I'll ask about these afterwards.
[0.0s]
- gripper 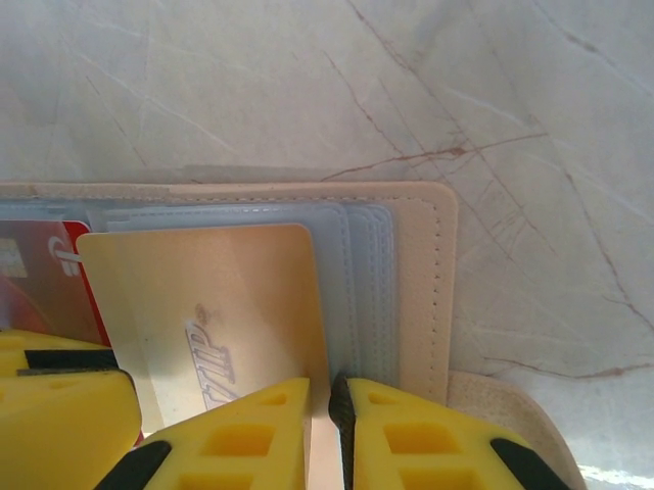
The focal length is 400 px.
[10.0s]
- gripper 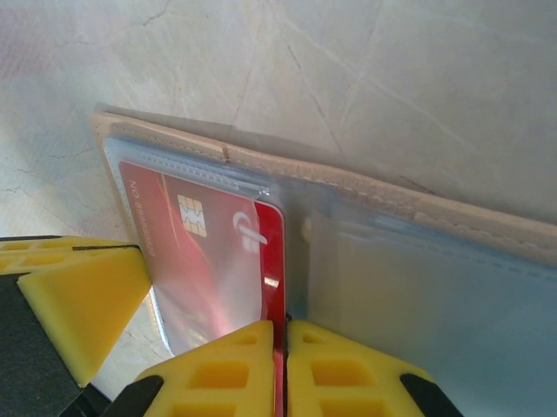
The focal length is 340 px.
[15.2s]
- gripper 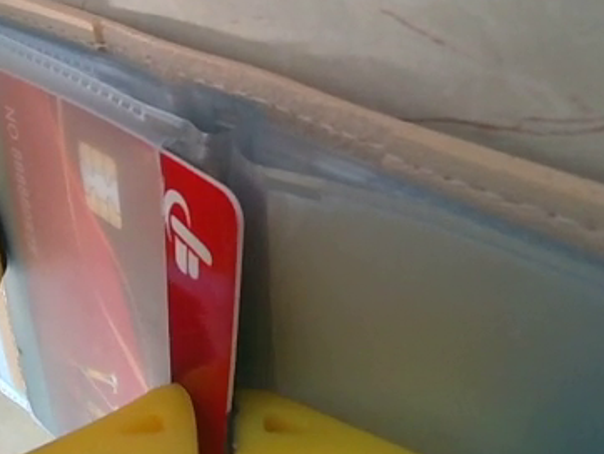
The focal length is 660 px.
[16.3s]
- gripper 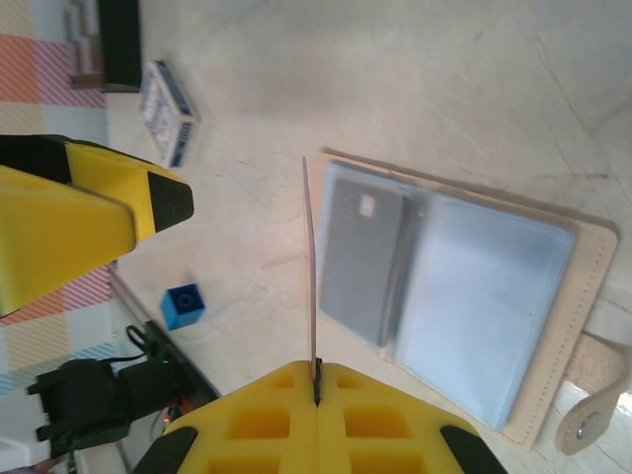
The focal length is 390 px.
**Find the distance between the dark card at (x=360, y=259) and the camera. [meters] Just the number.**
0.220

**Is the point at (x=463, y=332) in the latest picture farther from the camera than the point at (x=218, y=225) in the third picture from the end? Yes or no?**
Yes

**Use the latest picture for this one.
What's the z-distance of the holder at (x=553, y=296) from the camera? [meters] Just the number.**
0.153

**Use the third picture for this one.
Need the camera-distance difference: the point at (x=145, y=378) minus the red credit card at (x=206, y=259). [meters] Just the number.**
0.027

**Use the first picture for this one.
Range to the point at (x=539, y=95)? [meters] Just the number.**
0.065

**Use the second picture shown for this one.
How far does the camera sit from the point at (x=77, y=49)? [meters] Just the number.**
0.100

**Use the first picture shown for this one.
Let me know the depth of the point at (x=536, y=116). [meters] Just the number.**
0.066

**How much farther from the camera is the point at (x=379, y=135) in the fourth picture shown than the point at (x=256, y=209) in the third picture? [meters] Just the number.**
0.128

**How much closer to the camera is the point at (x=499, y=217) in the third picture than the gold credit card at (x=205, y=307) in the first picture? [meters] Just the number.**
0.026

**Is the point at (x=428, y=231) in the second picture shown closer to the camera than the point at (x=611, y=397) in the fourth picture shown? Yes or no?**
Yes

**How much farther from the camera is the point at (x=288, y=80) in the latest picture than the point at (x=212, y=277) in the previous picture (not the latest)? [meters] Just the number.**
0.180

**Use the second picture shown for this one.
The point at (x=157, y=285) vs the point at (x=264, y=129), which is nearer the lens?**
point at (x=264, y=129)

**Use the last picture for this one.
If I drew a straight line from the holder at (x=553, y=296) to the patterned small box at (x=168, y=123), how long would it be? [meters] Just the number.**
0.342

